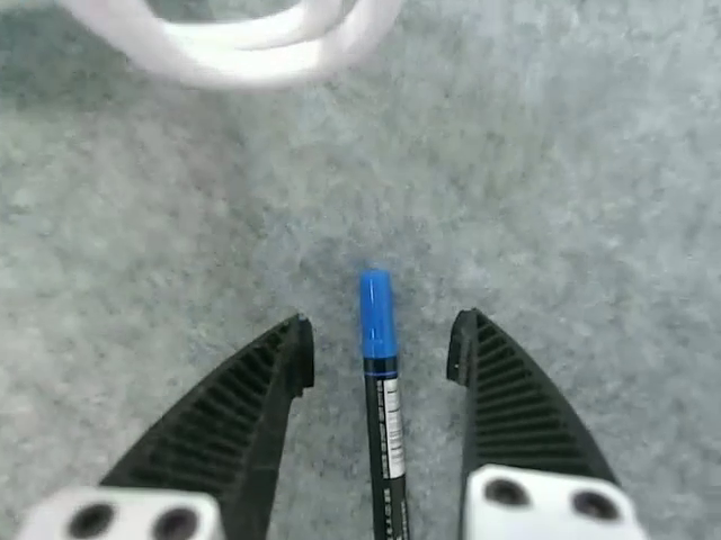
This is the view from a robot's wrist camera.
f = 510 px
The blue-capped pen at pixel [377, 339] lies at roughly 14.7 cm from the camera.
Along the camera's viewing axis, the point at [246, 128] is 15.9 cm out.
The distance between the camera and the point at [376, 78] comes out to 15.6 cm.
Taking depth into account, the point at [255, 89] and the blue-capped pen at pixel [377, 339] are 8.5 cm apart.
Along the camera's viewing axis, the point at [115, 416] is 16.0 cm out.
